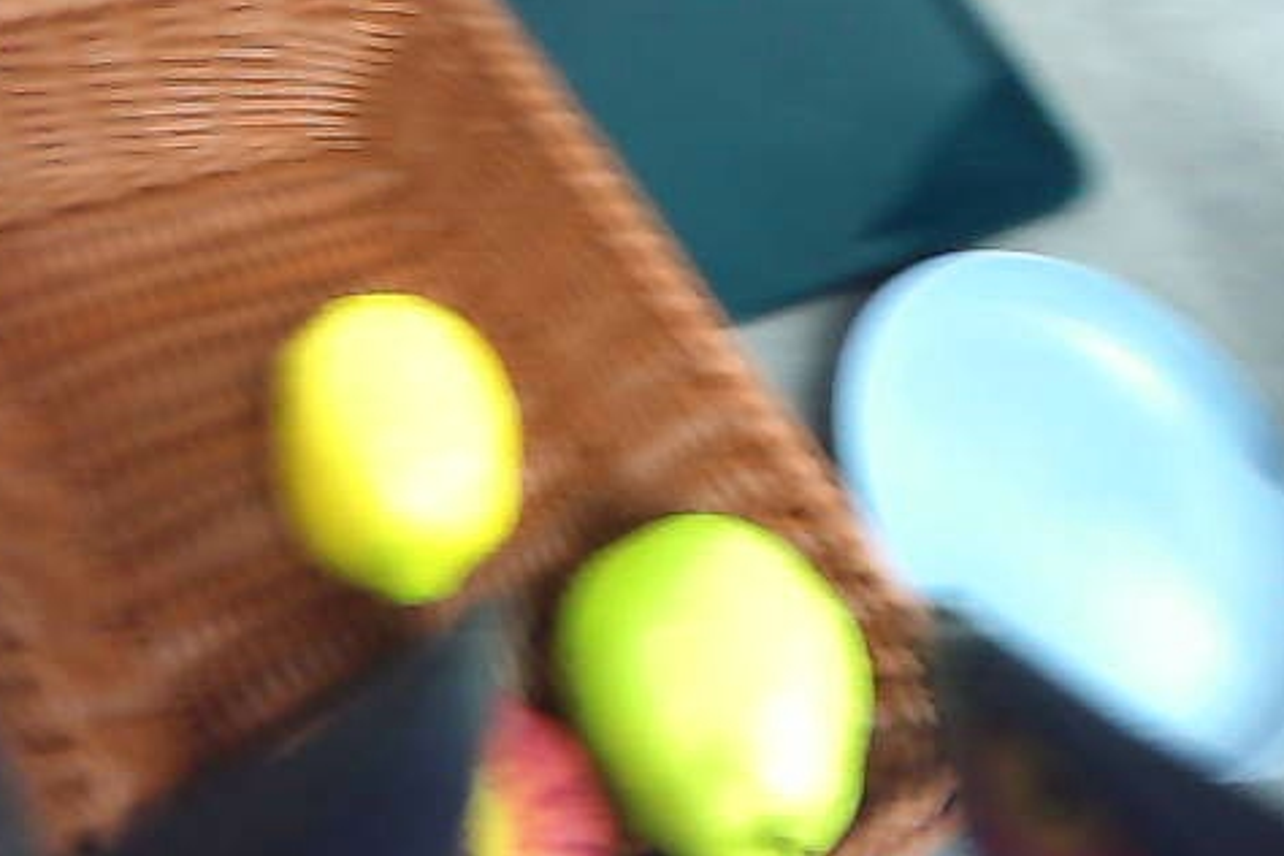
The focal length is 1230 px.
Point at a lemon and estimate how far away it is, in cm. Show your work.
Position in the image: (396, 442)
Edge pixels: (398, 296), (398, 600)
Apparent span = 600 - 296 = 304 px
Physical span: about 7.6 cm
Depth = focal length * physical span / apparent span = 1230 * 7.6 / 304 = 30.8 cm
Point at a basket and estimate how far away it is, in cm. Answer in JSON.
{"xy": [77, 136], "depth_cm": 33.6}
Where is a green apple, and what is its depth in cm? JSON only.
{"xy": [719, 692], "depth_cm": 27.0}
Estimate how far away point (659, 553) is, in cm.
29.5
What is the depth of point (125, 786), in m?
0.24
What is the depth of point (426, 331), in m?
0.31
